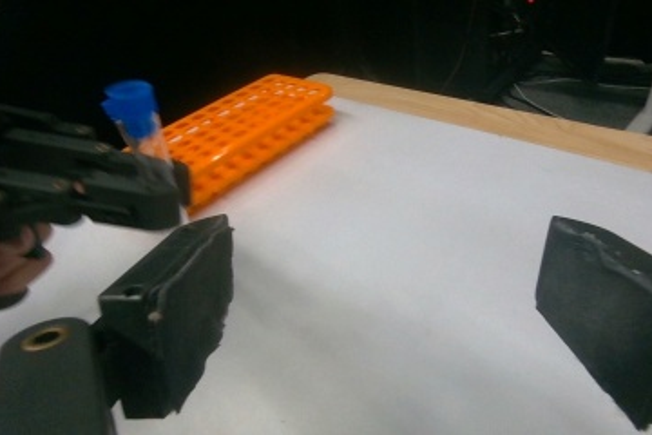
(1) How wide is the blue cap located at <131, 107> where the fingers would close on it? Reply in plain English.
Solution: About 17 millimeters, judging by the image.
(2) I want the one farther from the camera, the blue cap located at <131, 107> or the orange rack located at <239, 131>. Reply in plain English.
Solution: I'd go with the orange rack.
